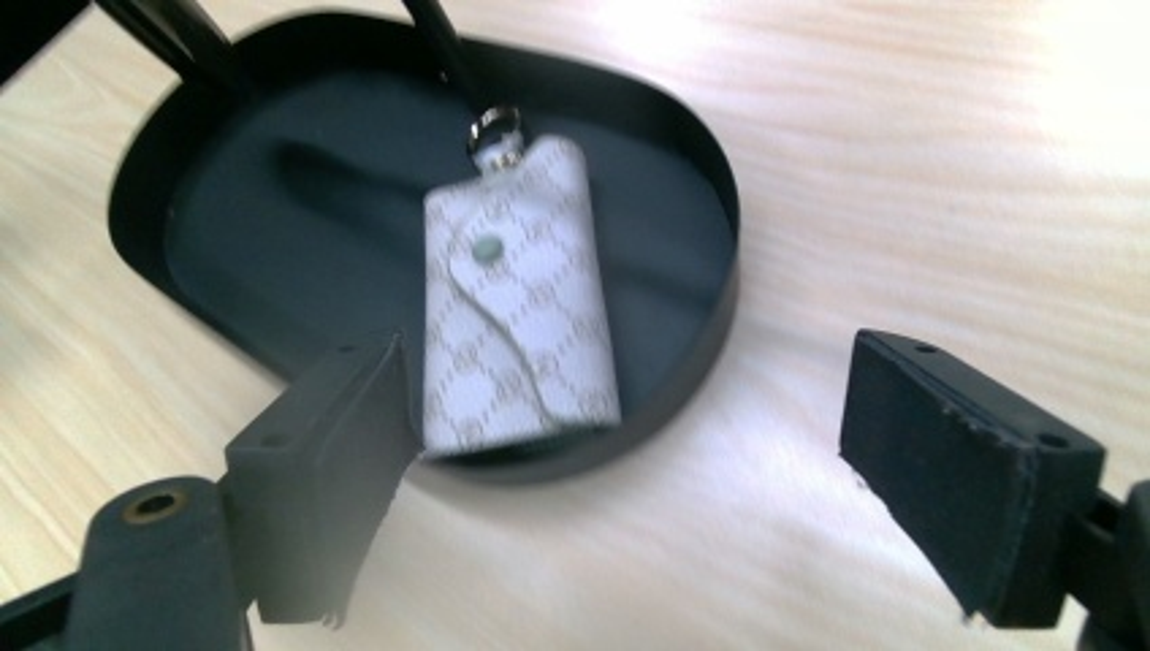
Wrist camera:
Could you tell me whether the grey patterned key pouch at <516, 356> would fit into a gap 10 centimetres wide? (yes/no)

yes

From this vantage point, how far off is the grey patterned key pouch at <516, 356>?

Approximately 17.5 centimetres.

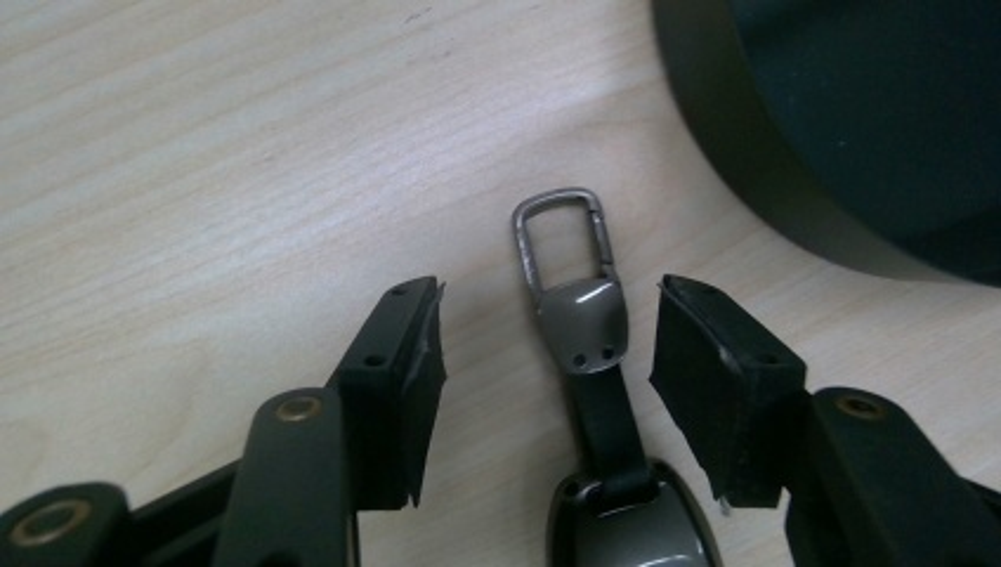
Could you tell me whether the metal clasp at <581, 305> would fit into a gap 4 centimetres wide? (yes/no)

yes

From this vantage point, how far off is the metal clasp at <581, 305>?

Approximately 11.6 centimetres.

